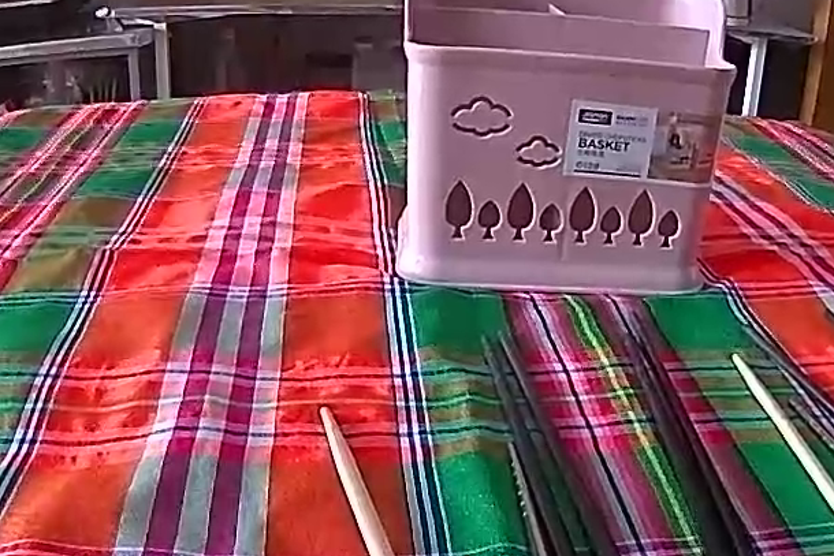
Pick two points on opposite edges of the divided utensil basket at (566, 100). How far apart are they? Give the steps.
Physical size ≈ 13.8 cm
Edges: (407, 124), (718, 136)
Size in the image = √((718 − 407)² + (136 − 124)²) = 311 px
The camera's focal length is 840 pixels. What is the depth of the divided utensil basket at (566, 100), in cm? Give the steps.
Distance = focal length × physical size ÷ size in the image = 840 × 13.8 ÷ 311 = 37.3 cm
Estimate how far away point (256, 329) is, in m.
0.336
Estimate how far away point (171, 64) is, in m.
1.226
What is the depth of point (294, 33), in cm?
151.4
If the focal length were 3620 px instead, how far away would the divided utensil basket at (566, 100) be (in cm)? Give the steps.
Distance = focal length × physical size ÷ size in the image = 3620 × 13.8 ÷ 311 = 160.6 cm
